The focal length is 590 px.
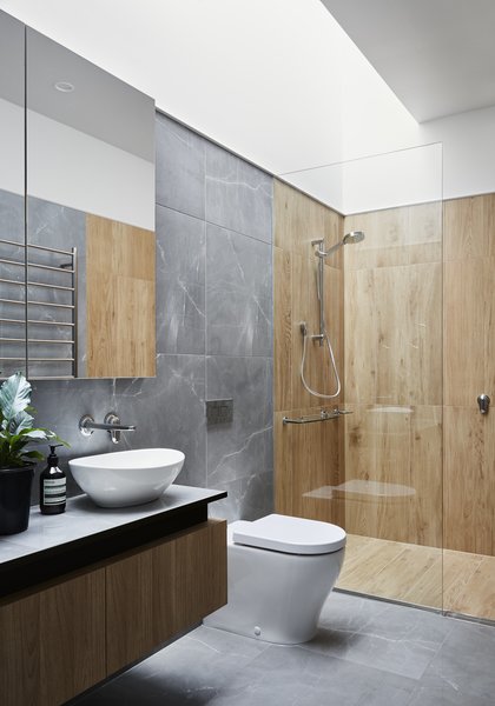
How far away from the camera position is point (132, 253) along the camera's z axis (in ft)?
7.64

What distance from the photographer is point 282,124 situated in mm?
3387

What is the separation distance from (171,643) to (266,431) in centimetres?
114

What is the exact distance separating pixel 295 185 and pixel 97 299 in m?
1.55

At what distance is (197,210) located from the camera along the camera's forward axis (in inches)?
109

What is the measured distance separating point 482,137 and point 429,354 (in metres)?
1.64

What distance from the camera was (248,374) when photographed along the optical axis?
309cm

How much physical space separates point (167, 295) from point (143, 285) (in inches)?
8.2

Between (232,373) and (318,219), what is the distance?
0.96 m

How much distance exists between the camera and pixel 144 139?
2371 millimetres

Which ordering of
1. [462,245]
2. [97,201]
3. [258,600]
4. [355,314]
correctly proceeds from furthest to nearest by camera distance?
[462,245]
[355,314]
[258,600]
[97,201]

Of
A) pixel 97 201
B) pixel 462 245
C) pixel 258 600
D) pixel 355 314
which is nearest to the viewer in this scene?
pixel 97 201

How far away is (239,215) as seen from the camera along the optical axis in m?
3.07

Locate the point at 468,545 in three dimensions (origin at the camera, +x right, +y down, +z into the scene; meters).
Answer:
(1.37, 1.20, 3.68)

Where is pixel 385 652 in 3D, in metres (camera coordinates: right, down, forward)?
(0.58, 1.26, 2.48)

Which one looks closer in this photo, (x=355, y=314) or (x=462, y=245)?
(x=355, y=314)

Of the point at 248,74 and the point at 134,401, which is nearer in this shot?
the point at 134,401

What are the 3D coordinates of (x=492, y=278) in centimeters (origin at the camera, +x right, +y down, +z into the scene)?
(150, -46, 364)

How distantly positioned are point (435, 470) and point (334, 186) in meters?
1.52

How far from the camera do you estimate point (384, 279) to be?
2.99 meters

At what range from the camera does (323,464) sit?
10.3 feet

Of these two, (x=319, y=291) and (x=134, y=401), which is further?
(x=319, y=291)

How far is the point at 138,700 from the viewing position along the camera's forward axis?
2.13 meters
